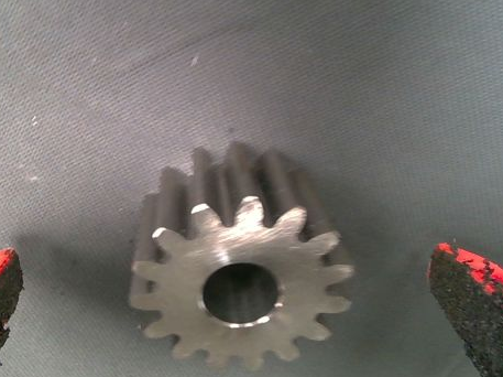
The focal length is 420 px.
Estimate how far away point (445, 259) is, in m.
0.087
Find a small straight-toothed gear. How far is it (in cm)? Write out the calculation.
Position in the image: (217, 289)
Edges: (137, 246), (351, 267)
Size in pixels = sqrt((351 - 137)**2 + (267 - 246)**2) = 215 px
Actual size ~ 4.2 cm
Distance from the camera = focal length * actual size / size in pixels = 420 * 4.2 / 215 = 8.2 cm
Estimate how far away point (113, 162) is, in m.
0.099
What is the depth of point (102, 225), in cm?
10.5
